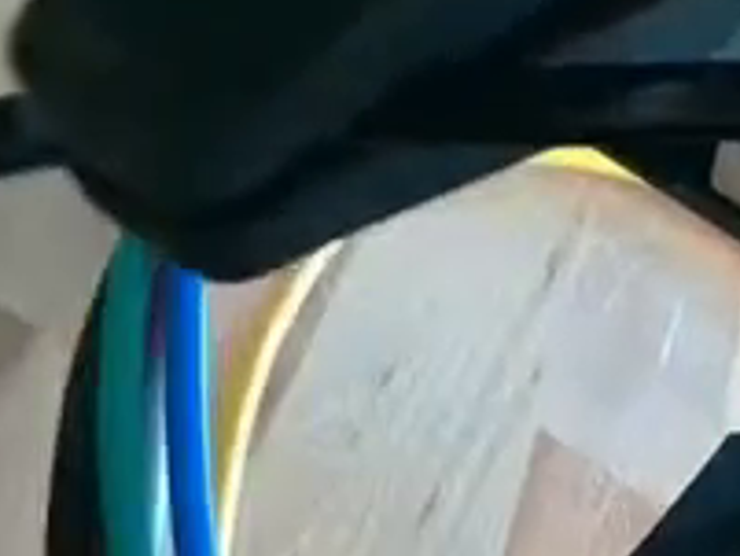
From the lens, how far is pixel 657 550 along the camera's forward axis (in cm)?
7.7

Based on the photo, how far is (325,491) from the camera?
0.180 m

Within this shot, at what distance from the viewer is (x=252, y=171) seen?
0.183ft

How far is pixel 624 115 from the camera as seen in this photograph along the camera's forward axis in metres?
0.068

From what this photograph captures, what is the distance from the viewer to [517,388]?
210 millimetres

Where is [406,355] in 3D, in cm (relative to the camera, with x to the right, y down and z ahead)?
(0.7, 1.3, 19.9)

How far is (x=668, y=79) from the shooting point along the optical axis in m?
0.070

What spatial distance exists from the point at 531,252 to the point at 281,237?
169mm

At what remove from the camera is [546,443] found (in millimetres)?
209

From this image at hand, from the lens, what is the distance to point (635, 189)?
254mm

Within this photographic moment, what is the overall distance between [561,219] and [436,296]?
4.1 cm

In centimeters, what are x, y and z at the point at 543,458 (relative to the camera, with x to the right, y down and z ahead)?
(3.0, 3.1, 20.7)

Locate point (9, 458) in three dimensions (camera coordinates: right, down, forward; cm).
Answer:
(-4.2, 2.2, 15.8)

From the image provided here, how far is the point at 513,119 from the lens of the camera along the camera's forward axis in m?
0.062
